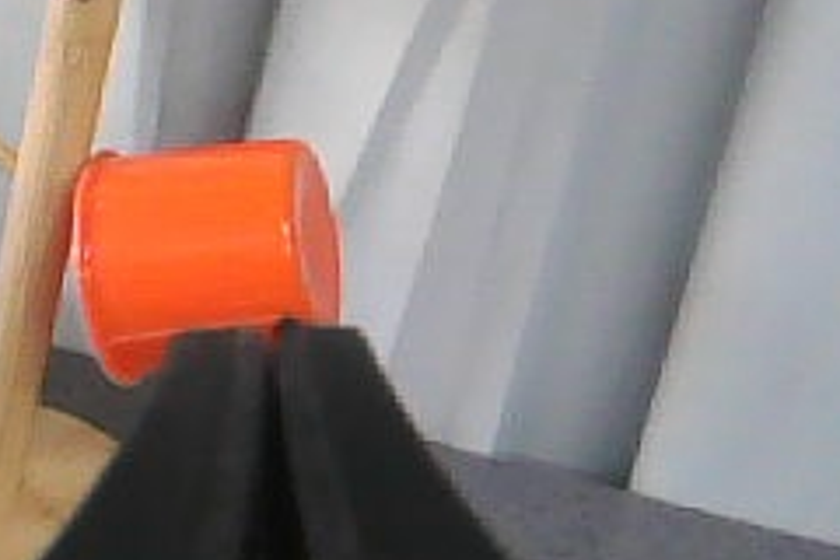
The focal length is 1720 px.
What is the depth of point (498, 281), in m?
0.677
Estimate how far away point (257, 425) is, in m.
0.097
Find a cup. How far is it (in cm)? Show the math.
Position in the image: (190, 236)
Opposite edges: (81, 276), (334, 222)
Size in the image = √((334 − 81)² + (276 − 222)²) = 259 px
Physical size ≈ 8.2 cm
Distance from the camera = focal length × physical size / size in the image = 1720 × 8.2 / 259 = 54.5 cm
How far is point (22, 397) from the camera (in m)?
0.566
